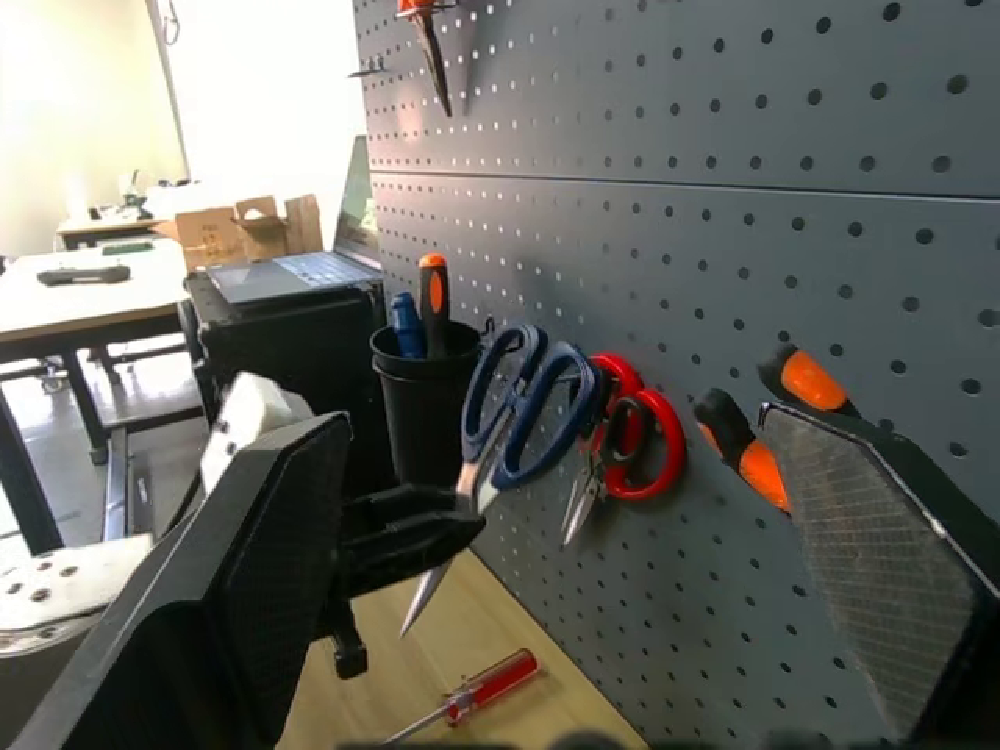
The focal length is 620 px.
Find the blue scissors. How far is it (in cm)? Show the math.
Pixel: (505, 430)
Edges: (461, 497), (567, 344)
Span in pixels = sqrt((567 - 461)^2 + (497 - 344)^2) = 186 px
Real span ≈ 9.5 cm
Distance = focal length * real span / span in pixels = 620 * 9.5 / 186 = 31.7 cm
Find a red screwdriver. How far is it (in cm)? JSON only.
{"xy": [519, 667], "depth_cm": 49.2}
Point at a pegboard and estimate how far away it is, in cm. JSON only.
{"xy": [682, 600], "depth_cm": 36.5}
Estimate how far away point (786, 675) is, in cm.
30.7
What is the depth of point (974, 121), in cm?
18.8
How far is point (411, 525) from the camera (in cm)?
28.9
